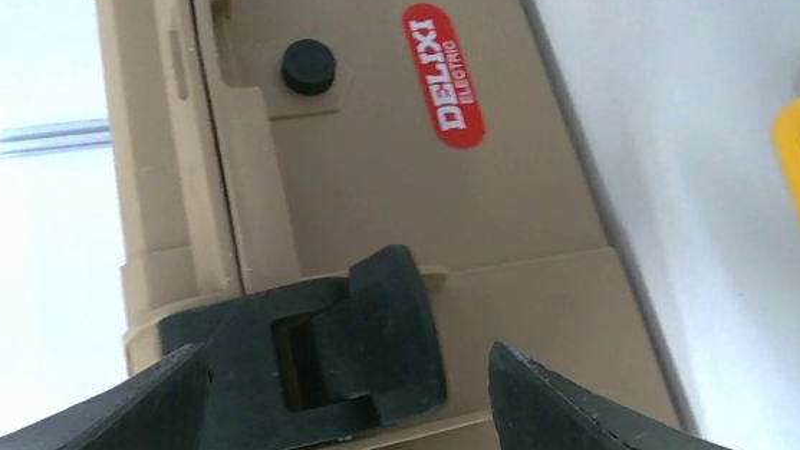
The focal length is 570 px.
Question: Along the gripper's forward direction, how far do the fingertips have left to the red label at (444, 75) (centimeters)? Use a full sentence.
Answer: For the fingertips to be even with the red label at (444, 75), the arm must advance 16.3 centimeters.

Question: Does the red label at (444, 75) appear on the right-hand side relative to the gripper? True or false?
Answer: true

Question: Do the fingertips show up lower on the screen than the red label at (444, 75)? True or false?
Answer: True.

